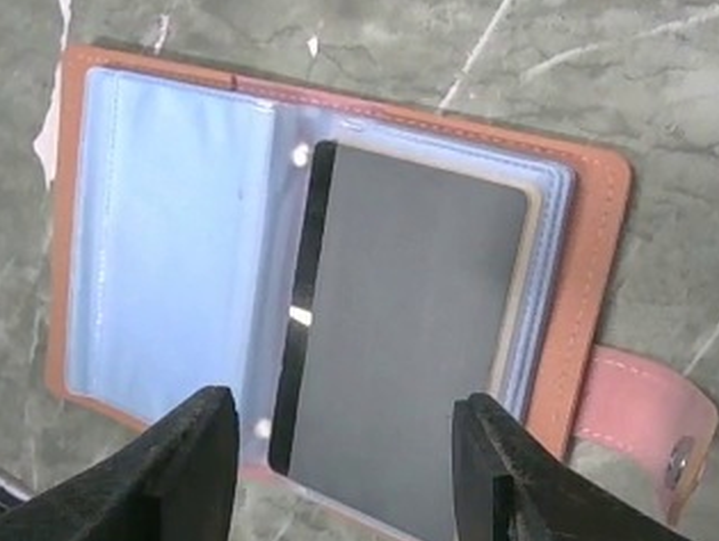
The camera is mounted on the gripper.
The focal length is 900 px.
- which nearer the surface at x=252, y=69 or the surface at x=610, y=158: surface at x=610, y=158
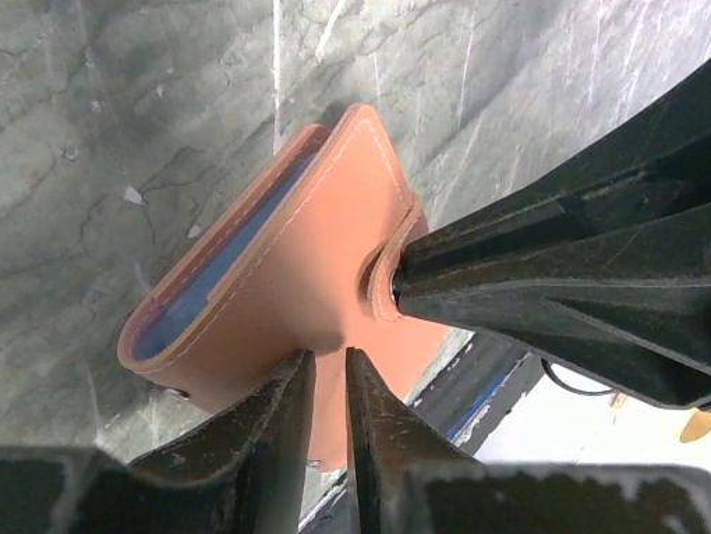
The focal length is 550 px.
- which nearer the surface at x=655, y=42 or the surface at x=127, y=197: surface at x=127, y=197
